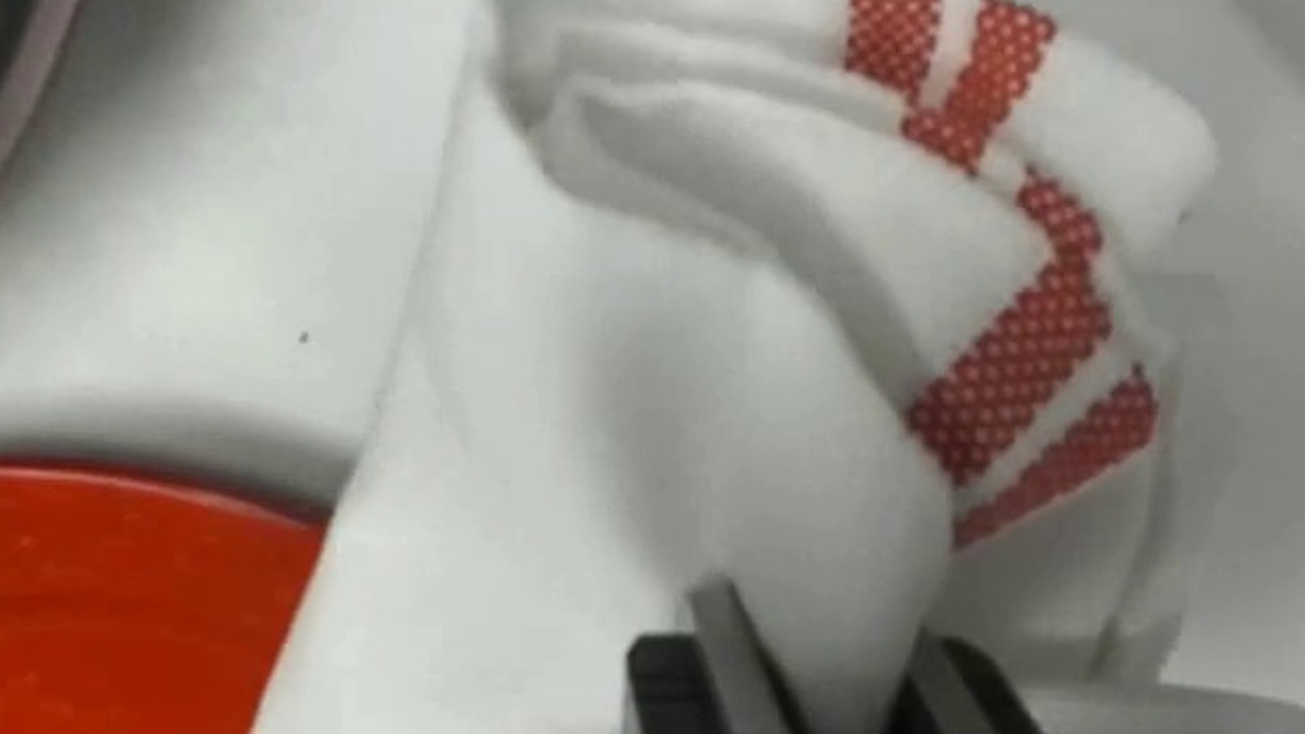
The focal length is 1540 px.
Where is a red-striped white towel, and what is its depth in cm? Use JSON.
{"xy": [785, 361], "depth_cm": 15.0}
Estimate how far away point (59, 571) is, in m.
0.299
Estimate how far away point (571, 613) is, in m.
0.160
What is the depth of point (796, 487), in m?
0.150
